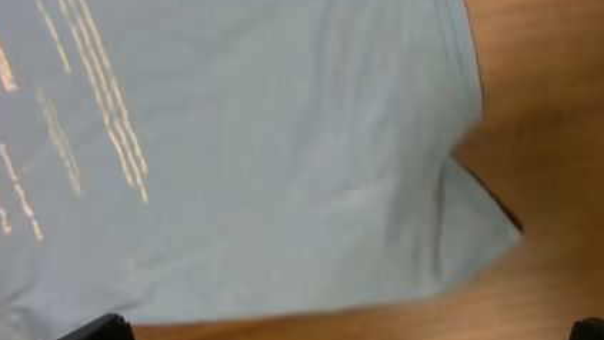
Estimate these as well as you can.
Range to pixel 23,209? 417 mm
Give an estimate of the distance between pixel 272,217 and pixel 439,202. 116 mm
Estimate the distance from the camera to pixel 544,280. 265 mm
Looking at this photo, what's the depth of pixel 17,89? 385 mm
